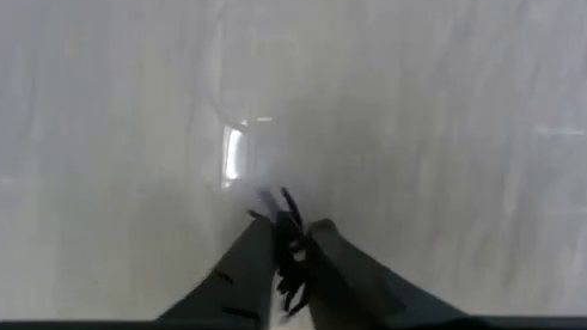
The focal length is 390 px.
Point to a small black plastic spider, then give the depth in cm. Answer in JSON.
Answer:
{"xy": [291, 250], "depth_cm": 9.5}

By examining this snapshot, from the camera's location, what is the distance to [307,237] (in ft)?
0.321

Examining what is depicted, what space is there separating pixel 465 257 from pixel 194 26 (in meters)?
0.087

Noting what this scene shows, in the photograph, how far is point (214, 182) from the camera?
97 mm

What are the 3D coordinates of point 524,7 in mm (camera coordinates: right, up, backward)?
(52, 36, -94)

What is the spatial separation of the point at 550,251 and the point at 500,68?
0.149ft

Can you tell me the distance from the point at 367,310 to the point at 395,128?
0.047 m

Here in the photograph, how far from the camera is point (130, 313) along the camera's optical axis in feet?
0.328

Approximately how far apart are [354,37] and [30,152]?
0.290ft

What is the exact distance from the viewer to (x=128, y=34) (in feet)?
0.312

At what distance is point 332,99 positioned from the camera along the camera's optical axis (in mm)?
96

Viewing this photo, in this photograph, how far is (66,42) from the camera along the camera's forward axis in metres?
0.095

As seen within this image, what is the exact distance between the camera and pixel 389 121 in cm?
9.6

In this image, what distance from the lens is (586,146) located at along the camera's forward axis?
0.317ft

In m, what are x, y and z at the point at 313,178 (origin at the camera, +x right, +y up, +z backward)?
(0.005, -0.003, -0.097)
